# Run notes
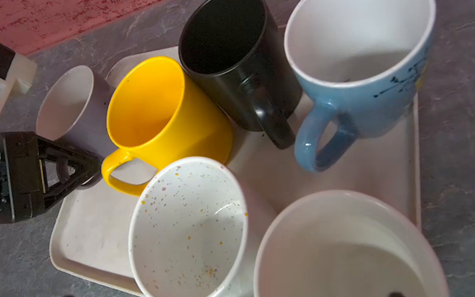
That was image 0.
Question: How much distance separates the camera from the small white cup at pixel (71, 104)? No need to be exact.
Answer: ~33 cm

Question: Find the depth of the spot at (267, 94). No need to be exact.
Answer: ~23 cm

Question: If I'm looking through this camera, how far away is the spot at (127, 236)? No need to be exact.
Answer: ~34 cm

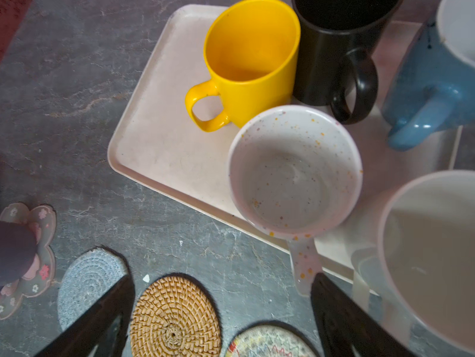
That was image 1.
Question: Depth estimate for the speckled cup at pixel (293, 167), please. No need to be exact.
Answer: ~23 cm

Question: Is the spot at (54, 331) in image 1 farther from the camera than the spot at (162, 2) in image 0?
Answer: no

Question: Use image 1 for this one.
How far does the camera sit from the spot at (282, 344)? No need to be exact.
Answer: ~20 cm

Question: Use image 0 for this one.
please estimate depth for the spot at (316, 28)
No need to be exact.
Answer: ~22 cm

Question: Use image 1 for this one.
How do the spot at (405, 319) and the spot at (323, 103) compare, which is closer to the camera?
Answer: the spot at (405, 319)

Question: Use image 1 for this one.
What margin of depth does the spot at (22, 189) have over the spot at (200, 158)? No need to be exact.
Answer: ~5 cm

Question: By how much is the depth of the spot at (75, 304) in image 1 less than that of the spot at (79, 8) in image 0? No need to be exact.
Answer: 29 cm

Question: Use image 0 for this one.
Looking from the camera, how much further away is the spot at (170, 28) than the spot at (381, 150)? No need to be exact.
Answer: ~18 cm

